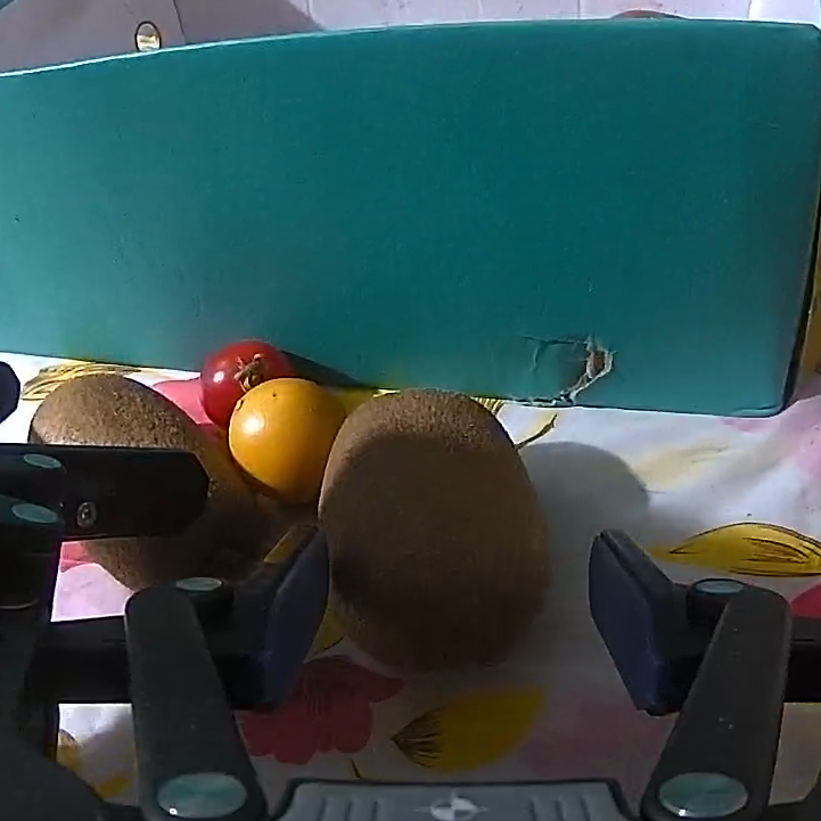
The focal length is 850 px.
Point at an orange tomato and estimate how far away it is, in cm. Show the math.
Location: (280, 436)
Edge pixels: (263, 489), (300, 379)
Size in the image = √((300 - 263)² + (489 - 379)²) = 116 px
Physical size ≈ 2.9 cm
Distance = focal length × physical size / size in the image = 850 × 2.9 / 116 = 21.2 cm
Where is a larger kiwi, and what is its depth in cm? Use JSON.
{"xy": [432, 518], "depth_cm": 16.4}
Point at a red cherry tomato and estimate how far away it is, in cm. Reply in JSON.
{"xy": [236, 369], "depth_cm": 22.4}
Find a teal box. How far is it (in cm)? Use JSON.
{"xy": [470, 117], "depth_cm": 17.0}
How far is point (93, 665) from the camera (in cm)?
8.3
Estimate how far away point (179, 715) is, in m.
0.07
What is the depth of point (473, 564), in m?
0.16
